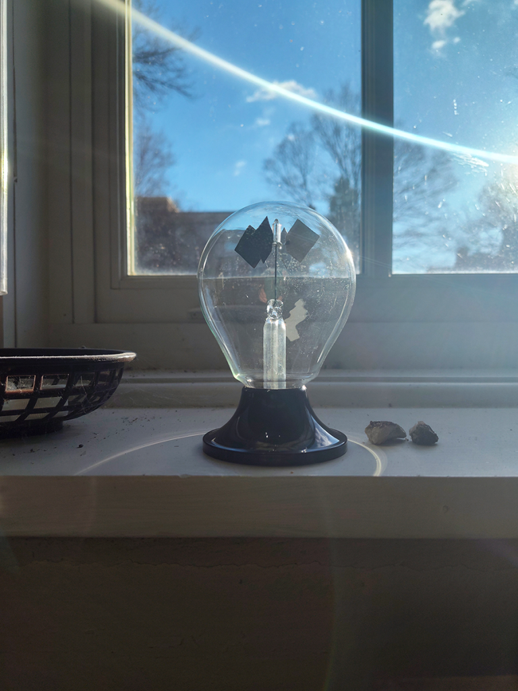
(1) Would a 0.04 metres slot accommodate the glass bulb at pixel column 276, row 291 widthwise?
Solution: no
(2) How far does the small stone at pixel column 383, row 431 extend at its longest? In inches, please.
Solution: ~0.8 inches
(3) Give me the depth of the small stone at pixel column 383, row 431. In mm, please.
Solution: ~298 millimetres
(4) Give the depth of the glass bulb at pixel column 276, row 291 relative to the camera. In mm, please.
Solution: ~299 millimetres
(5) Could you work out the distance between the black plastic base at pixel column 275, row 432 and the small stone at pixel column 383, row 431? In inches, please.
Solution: ~2.3 inches
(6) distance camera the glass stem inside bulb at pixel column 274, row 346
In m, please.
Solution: ~0.303 metres
